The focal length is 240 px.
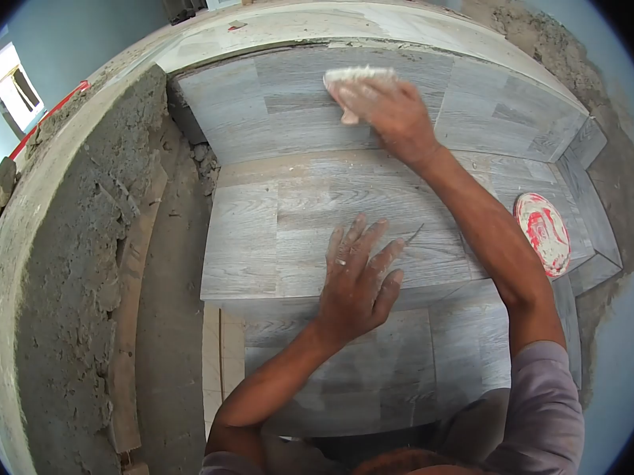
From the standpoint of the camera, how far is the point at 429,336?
454mm

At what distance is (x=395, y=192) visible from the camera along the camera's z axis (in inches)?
14.92

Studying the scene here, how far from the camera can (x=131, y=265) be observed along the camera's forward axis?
0.205 metres

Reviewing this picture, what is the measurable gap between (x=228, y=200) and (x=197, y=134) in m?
0.148

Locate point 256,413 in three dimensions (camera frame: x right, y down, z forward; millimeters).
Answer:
(-81, 240, 261)

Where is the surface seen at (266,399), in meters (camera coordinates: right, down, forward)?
(-0.066, 0.215, 0.267)

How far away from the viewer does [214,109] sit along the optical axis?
1.042 ft

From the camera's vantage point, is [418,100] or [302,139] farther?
[302,139]

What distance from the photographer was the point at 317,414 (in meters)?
0.399

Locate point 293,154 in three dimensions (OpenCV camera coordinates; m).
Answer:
(-0.043, -0.153, 0.429)

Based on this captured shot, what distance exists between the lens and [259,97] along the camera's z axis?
31.4cm

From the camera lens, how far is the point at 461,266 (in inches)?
12.38

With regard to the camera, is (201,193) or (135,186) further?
(201,193)

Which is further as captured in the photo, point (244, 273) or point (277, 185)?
point (277, 185)

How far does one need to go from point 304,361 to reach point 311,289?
3.75 inches

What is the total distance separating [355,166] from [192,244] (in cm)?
32.2

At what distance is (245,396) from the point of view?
27.1 centimetres

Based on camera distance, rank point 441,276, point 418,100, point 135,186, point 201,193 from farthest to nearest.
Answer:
point 201,193 > point 441,276 > point 418,100 > point 135,186

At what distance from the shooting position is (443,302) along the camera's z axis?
480 millimetres

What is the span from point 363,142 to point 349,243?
0.235 meters

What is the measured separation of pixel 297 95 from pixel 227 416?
1.582 ft

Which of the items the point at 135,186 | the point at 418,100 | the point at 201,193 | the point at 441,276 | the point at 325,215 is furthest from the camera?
the point at 201,193

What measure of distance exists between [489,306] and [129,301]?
0.680 m
